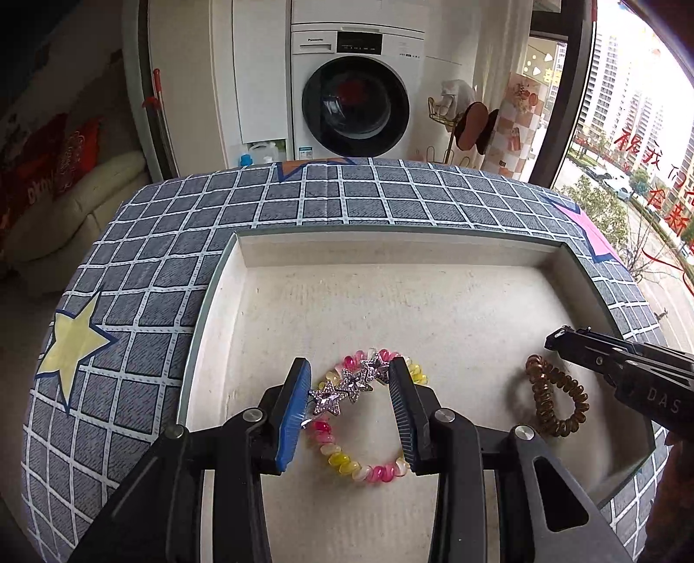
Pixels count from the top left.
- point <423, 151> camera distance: 47.3 in.
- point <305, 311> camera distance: 6.7 in.
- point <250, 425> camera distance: 2.8 in.
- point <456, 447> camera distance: 2.4 in.
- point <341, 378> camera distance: 5.2 in.
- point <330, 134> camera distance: 42.0 in.
